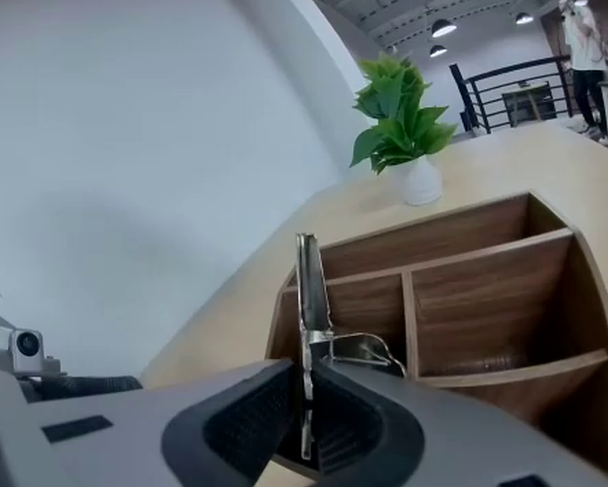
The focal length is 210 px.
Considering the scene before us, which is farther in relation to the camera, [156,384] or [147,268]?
[147,268]

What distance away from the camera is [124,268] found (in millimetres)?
434

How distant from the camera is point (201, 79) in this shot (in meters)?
0.66

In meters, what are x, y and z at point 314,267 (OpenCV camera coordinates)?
(0.006, 0.014, 0.122)

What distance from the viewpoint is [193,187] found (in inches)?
23.89

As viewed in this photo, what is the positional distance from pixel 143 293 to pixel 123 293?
0.05 meters

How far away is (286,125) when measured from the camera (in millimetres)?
974

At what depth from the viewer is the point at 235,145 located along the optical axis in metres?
0.75

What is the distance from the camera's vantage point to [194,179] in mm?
613

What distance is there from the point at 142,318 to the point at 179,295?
120 millimetres

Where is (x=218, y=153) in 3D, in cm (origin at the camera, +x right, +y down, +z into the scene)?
(-30.6, -32.5, 68.5)

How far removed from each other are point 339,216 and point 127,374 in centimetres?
70.7

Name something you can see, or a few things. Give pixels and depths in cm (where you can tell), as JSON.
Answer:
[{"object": "wooden organiser", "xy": [482, 303]}, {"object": "potted plant", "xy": [399, 124], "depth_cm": 29.9}]

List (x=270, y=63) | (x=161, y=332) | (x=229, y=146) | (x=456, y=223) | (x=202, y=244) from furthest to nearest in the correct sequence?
(x=270, y=63) → (x=229, y=146) → (x=202, y=244) → (x=161, y=332) → (x=456, y=223)

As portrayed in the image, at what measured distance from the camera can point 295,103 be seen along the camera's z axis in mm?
1054

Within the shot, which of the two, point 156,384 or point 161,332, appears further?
point 161,332

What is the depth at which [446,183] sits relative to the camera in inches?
15.49

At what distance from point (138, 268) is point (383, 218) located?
61.4 centimetres
